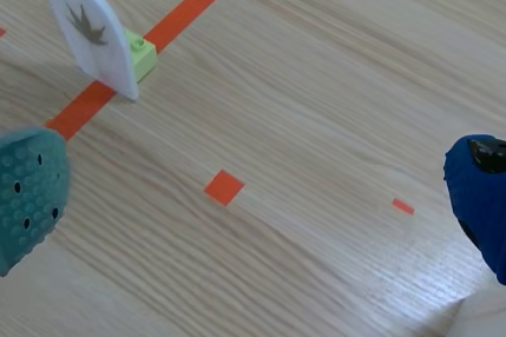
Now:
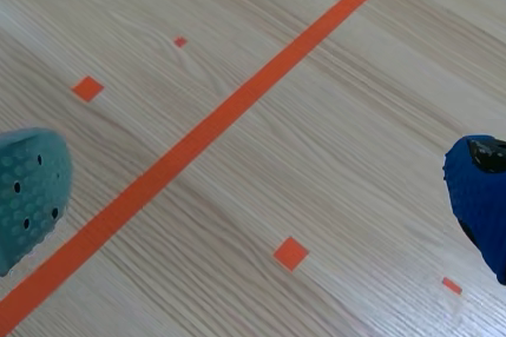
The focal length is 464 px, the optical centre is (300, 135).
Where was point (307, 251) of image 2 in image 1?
[241, 184]
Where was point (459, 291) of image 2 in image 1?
[411, 211]
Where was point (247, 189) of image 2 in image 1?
[172, 124]
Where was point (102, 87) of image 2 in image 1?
[3, 32]
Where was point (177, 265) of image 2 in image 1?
[96, 211]
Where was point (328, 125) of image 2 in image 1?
[260, 52]
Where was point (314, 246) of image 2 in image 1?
[249, 178]
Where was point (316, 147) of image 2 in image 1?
[248, 76]
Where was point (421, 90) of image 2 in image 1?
[361, 10]
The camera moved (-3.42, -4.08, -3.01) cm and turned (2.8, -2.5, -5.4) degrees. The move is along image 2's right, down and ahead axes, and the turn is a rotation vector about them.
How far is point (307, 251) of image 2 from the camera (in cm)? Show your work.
Same point in image 1: (241, 184)
Lens distortion: small
Corrected for the turn = (241, 184) rotated by (-2.8, 2.5, 5.4) degrees = (256, 202)
Disparity in x = 256 - 307 = -51 px
Pixels from centre = 256 - 300 = -44 px
Depth = (focal length · move right - pixels from centre · move ahead) / disparity = (464 · (-3.42) - (-44) · (-3.01)) / (-51) = (-1586.88 - 132.44) / (-51) = -1719.32 / (-51) = 33.7 cm
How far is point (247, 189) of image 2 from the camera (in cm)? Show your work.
Same point in image 1: (172, 124)
Lens distortion: small
Corrected for the turn = (172, 124) rotated by (-2.8, 2.5, 5.4) degrees = (194, 136)
Disparity in x = 194 - 247 = -53 px
Pixels from centre = 194 - 300 = -106 px
Depth = (focal length · move right - pixels from centre · move ahead) / disparity = (464 · (-3.42) - (-106) · (-3.01)) / (-53) = (-1586.88 - 319.06) / (-53) = -1905.94 / (-53) = 36.0 cm
